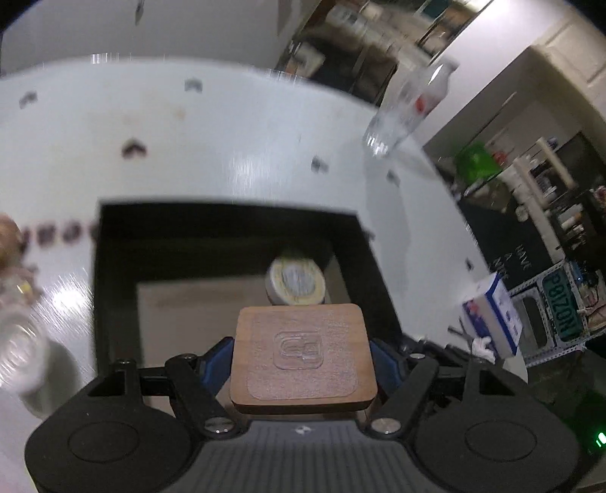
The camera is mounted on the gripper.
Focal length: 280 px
To fit around the square wooden block, the fingers should spread 0.06 m.
The range from the camera to the square wooden block is 0.13 m.
